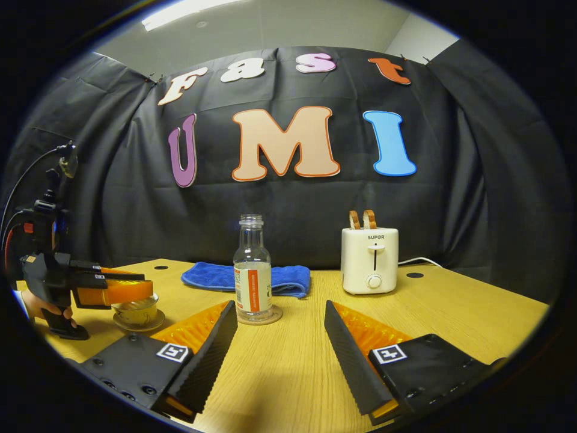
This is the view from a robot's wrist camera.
Guess how far the teacup seen at column 137, row 314 is from the lens.
[A] 16.2 centimeters [B] 72.9 centimeters [C] 154.7 centimeters [D] 34.3 centimeters
A
From the camera's point of view, is the round coaster seen at column 261, row 317 or the white toaster seen at column 369, row 260 farther away?
[A] the round coaster [B] the white toaster
B
depth from camera for point column 228, row 179
[A] 93.0 centimeters [B] 63.3 centimeters
B
So how far away from us is point column 145, row 216 in this picture?
[A] 109.9 centimeters [B] 66.0 centimeters
B
Estimate how far from the lens point column 180, row 284 is.
[A] 139.3 centimeters [B] 42.1 centimeters [C] 253.4 centimeters [D] 76.5 centimeters
B
Give me the depth of point column 403, row 294.
[A] 314.6 centimeters [B] 148.3 centimeters [C] 69.9 centimeters [D] 32.9 centimeters
D
